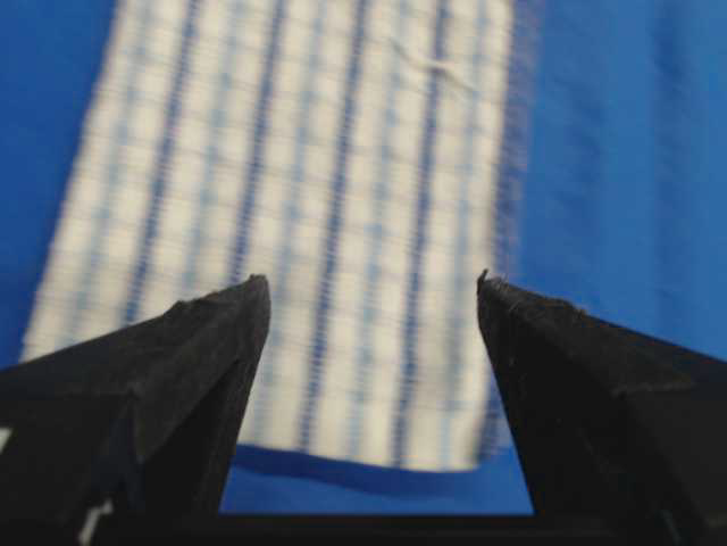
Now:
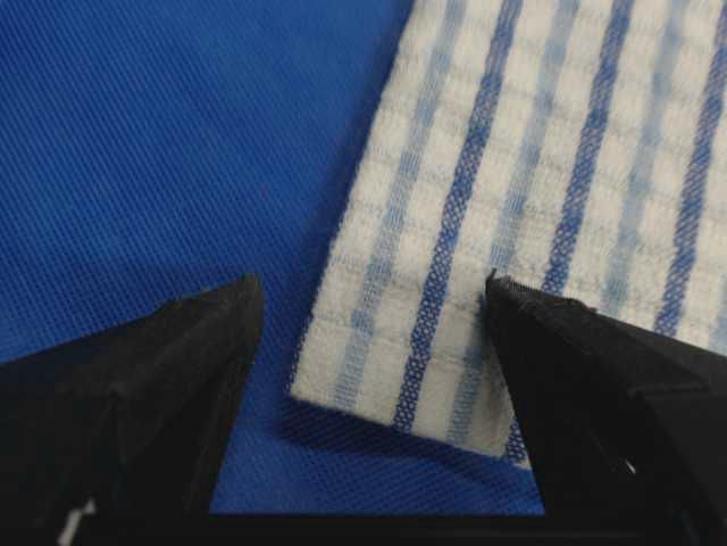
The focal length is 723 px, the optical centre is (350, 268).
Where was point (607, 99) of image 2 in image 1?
[262, 150]
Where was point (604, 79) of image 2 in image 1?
[259, 135]
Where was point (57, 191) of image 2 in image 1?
out of view
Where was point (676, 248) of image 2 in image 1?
[324, 257]
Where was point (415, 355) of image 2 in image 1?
hidden
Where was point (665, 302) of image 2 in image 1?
[318, 299]
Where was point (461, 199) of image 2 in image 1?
[149, 240]
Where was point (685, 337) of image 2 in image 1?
[337, 324]
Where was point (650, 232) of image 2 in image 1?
[303, 247]
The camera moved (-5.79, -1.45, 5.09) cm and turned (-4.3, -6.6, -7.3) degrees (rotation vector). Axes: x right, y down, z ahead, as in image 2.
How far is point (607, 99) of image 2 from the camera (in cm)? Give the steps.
Match in image 1: (262, 150)
Lens distortion: small
Without the rotation = (262, 150) rotated by (4.3, 6.6, 7.3) degrees = (364, 89)
Disparity in x = 364 - 607 = -243 px
Pixels from centre = 364 - 350 = 14 px
Depth = (focal length * move right - pixels from centre * move ahead) / disparity = (723 * (-5.79) - 14 * 5.09) / (-243) = (-4186.17 - 71.26) / (-243) = -4257.43 / (-243) = 17.5 cm
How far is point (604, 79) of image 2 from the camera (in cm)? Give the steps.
Match in image 1: (259, 135)
Lens distortion: small
Without the rotation = (259, 135) rotated by (4.3, 6.6, 7.3) degrees = (363, 74)
Disparity in x = 363 - 604 = -241 px
Pixels from centre = 363 - 350 = 13 px
Depth = (focal length * move right - pixels from centre * move ahead) / disparity = (723 * (-5.79) - 13 * 5.09) / (-241) = (-4186.17 - 66.17) / (-241) = -4252.34 / (-241) = 17.6 cm
